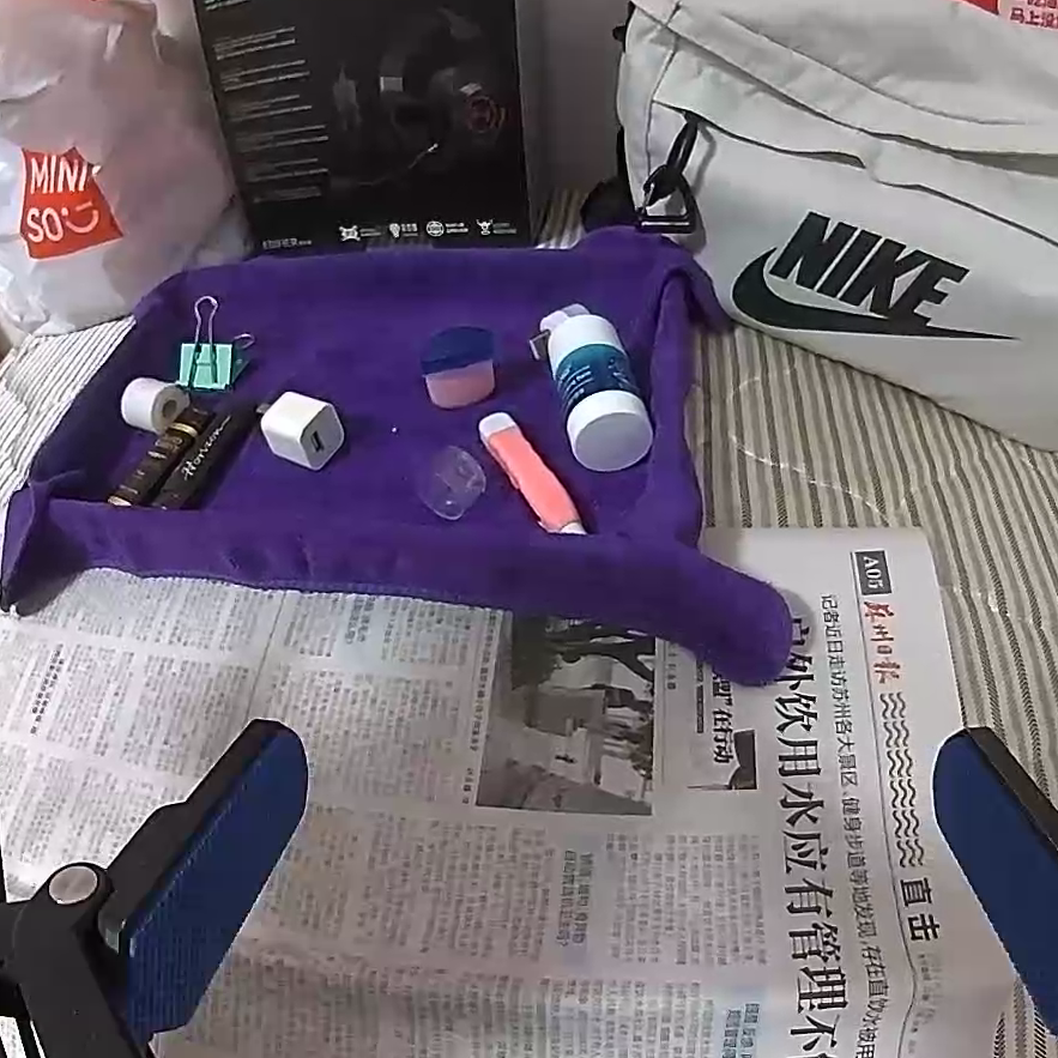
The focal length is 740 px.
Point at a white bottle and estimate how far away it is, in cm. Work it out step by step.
Pixel: (609, 429)
Edges: (560, 396), (632, 377)
Size in pixels = √((632 - 560)² + (396 - 377)²) = 74 px
Real size ≈ 3.2 cm
Depth = focal length · real size / size in pixels = 740 · 3.2 / 74 = 32.0 cm
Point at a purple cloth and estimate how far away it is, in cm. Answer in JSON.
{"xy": [337, 326], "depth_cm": 40.6}
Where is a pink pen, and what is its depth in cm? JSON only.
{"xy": [517, 455], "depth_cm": 31.9}
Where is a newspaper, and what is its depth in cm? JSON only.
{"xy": [616, 948], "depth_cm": 20.2}
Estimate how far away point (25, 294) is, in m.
0.397
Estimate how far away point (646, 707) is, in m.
0.261
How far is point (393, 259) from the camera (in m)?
0.398
